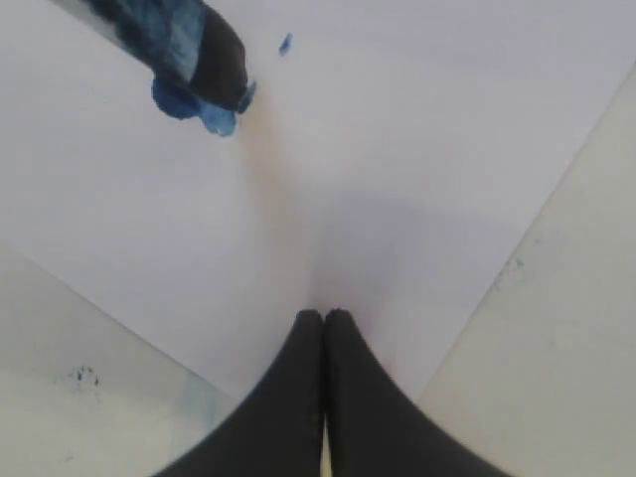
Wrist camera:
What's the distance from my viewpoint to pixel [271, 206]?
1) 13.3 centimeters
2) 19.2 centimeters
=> 1
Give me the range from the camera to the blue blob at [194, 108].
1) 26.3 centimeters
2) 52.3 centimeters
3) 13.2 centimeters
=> 3
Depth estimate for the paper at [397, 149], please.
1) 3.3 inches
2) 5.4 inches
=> 2
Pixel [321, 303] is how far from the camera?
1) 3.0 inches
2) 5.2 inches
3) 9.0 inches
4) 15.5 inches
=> 2
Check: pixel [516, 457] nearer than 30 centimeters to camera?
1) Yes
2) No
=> 1
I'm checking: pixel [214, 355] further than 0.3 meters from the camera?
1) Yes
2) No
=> 2
